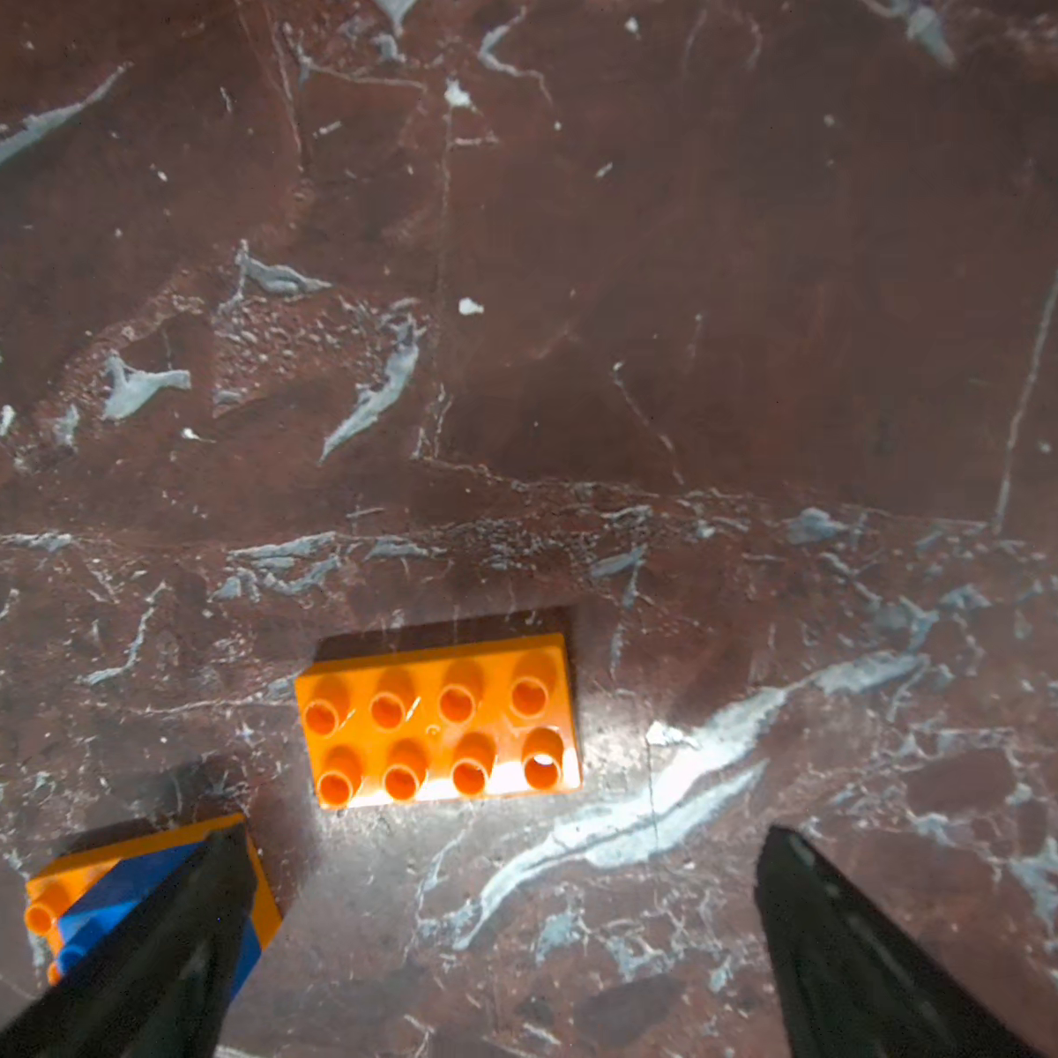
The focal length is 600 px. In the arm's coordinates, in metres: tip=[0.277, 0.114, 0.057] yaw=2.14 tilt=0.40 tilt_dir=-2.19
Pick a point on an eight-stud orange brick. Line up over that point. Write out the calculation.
Eight-stud orange brick: pixel (439, 719)
Going straight down, the gripper lands at: (528, 749)
Error right in the picture: about -0.022 m
Error up in the picture: about 0.003 m
Picture right, in the arm's axes = (cos(yaw), sin(yaw)) = (cos(2.14), sin(2.14)) = (-0.539, 0.842)
Picture up, in the arm's axes = (-sin(yaw), cos(yaw)) = (-0.842, -0.539)
Move = error right * picture right + error up * picture up = -0.022 * (-0.539, 0.842) + 0.003 * (-0.842, -0.539) = (0.009, -0.020) m
Target = tip + move = (0.277, 0.114) + (0.009, -0.020) = (0.286, 0.094) m
Length of the move = sqrt(0.009^2 + (-0.020)^2) = 0.022 m
Lined up already (within 0.02 m)? 0.022 >= 0.02, so no
